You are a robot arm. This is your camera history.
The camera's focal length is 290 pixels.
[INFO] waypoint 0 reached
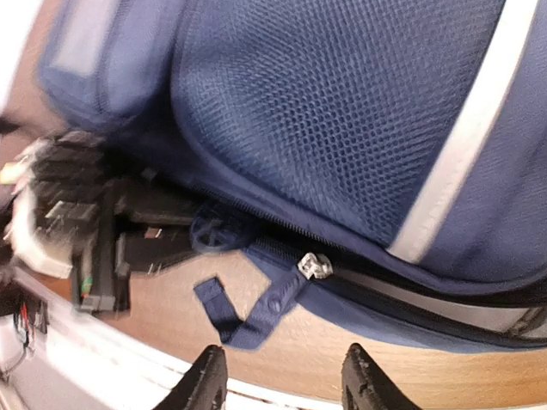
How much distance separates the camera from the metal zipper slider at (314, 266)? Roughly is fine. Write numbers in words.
five inches
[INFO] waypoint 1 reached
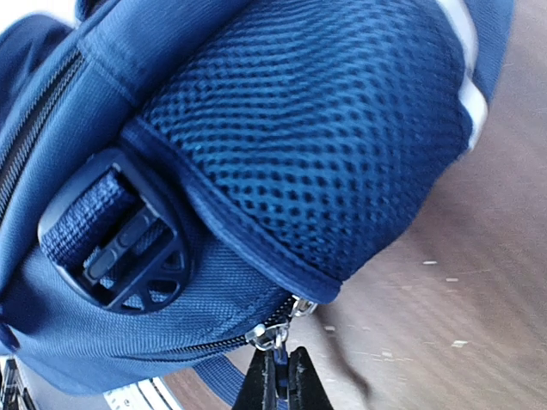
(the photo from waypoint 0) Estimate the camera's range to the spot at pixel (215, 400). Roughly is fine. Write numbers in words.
three inches
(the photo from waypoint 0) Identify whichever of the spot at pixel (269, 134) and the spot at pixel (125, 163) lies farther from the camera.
the spot at pixel (125, 163)
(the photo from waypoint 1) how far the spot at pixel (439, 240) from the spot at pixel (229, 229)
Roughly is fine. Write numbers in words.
seven inches
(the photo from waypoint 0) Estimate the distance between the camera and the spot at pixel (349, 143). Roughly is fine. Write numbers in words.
three inches
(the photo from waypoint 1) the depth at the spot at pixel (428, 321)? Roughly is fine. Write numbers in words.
seven inches
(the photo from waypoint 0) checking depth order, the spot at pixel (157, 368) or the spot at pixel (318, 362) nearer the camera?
the spot at pixel (318, 362)
